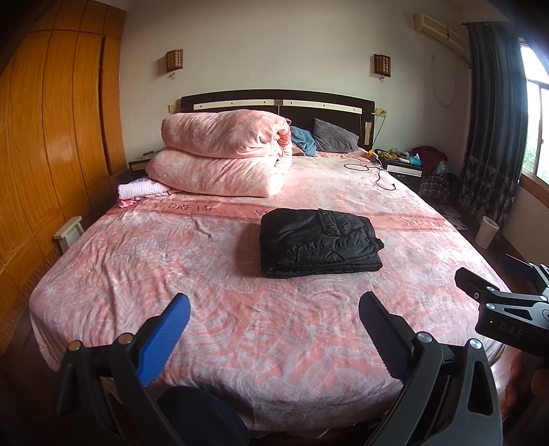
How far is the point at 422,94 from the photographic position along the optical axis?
158.0cm

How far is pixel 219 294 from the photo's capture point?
454 millimetres

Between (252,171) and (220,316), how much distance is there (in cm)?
63.2

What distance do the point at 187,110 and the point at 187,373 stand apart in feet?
7.33

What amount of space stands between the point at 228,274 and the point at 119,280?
1.023 ft

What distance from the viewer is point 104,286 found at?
426 millimetres

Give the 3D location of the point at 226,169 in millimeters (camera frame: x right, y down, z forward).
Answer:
(-205, -275, 858)

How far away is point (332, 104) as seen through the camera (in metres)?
1.75

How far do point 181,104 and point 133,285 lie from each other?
2044 mm

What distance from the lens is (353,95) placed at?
67.36 inches

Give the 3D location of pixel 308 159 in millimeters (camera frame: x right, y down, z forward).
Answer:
(261, -571, 1533)

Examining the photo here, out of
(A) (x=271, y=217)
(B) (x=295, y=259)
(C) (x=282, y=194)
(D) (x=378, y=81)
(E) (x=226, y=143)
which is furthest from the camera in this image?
(D) (x=378, y=81)

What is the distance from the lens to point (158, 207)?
81.0 centimetres

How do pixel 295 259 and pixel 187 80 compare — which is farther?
pixel 187 80

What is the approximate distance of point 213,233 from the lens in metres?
0.66

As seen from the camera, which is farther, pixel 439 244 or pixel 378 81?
pixel 378 81

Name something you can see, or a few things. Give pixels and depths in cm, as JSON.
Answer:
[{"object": "black pants", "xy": [317, 242], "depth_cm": 50.1}, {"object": "bed", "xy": [171, 260], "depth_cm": 54.0}]

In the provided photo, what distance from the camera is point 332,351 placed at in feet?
1.10
